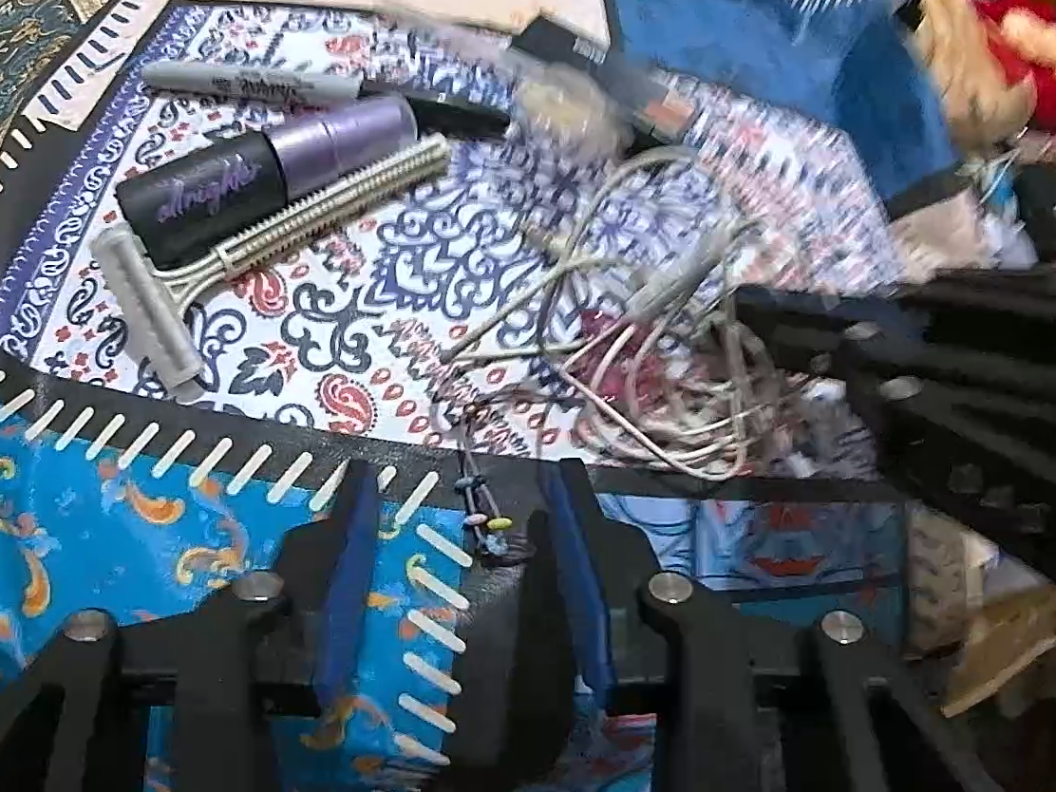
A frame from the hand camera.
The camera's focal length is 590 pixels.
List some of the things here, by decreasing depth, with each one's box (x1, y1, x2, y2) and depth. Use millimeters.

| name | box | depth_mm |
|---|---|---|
| gray marker pen | [141, 61, 363, 105] | 177 |
| white cable | [432, 147, 783, 481] | 157 |
| black and purple bottle | [116, 95, 418, 269] | 131 |

